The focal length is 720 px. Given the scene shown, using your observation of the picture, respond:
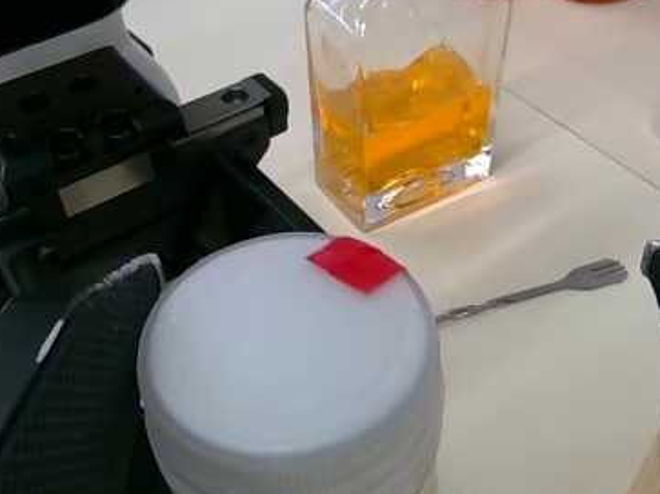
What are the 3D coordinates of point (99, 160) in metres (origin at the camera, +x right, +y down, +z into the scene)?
(-0.042, -0.016, 0.130)

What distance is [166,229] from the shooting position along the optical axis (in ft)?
0.51

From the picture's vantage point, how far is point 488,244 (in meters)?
0.38

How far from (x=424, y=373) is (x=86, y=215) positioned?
0.08m

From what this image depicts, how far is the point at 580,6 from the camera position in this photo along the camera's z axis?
0.57 m

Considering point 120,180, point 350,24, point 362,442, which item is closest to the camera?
point 362,442

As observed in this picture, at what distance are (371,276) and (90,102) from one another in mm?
73

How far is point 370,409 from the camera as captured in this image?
80 mm

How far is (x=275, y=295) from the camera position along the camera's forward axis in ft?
0.30

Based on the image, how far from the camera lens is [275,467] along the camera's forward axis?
0.08 meters

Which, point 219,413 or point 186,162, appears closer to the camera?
point 219,413

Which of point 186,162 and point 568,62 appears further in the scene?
point 568,62

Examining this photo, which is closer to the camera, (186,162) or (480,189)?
(186,162)

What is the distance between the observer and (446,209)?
0.40 m

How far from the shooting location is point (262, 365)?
0.09 meters

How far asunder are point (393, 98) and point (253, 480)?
29.4 centimetres

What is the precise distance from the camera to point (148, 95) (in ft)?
0.45

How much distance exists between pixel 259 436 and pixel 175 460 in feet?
0.04

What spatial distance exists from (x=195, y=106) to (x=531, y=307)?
23.6cm

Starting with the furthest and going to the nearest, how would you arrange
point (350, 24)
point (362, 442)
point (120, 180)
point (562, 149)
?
1. point (562, 149)
2. point (350, 24)
3. point (120, 180)
4. point (362, 442)

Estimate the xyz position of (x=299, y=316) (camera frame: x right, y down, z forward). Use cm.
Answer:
(-0.4, 0.9, 9.0)

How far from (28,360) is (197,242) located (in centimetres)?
9.5

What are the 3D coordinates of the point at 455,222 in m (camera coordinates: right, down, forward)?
(0.068, -0.014, 0.388)
